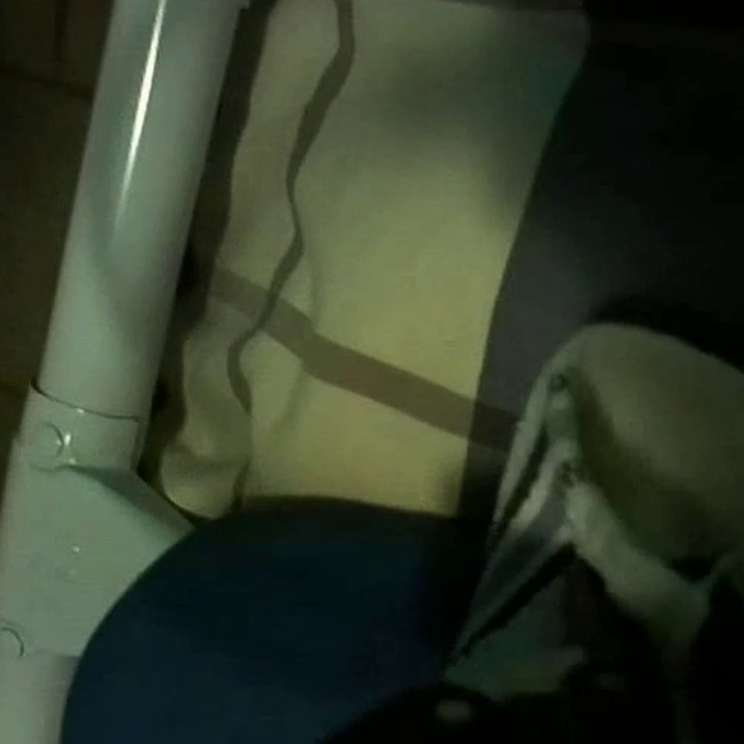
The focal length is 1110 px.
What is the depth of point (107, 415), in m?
0.29
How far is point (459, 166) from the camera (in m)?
0.21
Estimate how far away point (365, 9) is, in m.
0.24
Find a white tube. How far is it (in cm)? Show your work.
Pixel: (170, 100)
Edge pixels: (85, 152), (198, 180)
Apparent size = sqrt((198 - 85)^2 + (180 - 152)^2) = 116 px
Real size: about 2.7 cm
Distance = focal length * real size / apparent size = 1110 * 2.7 / 116 = 25.8 cm
